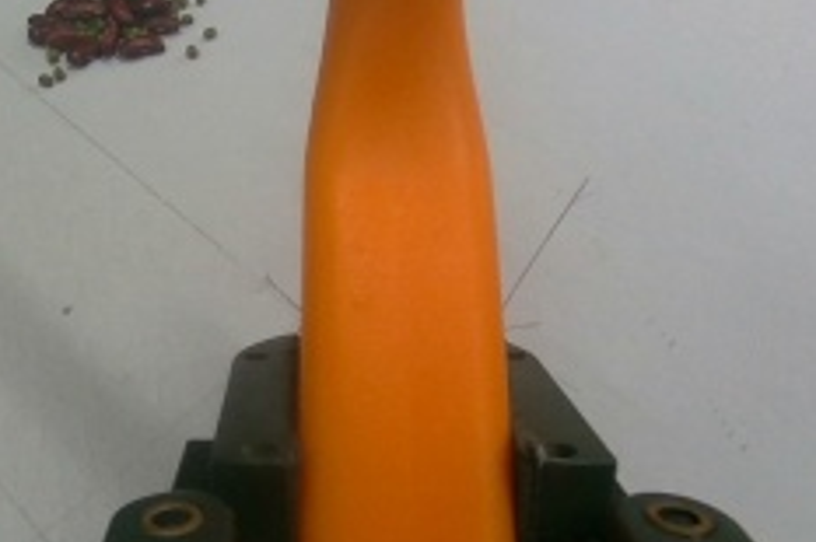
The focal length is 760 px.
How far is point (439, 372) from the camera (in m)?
0.084
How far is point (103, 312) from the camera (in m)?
0.221
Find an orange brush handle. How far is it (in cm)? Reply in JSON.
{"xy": [404, 288], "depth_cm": 8.8}
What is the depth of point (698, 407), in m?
0.212
